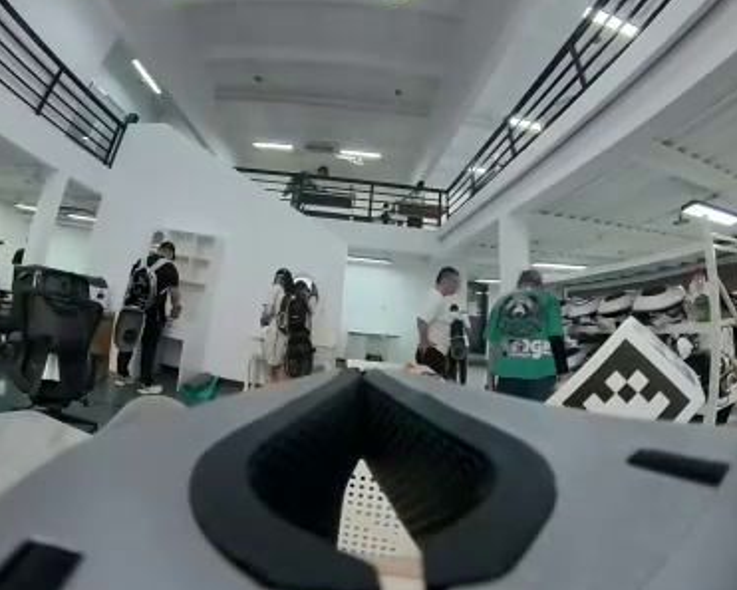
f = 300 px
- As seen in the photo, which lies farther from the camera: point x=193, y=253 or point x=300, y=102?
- Point x=300, y=102
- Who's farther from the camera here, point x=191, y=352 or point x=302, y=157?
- Point x=302, y=157
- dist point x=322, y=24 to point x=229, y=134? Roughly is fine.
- ~16 ft
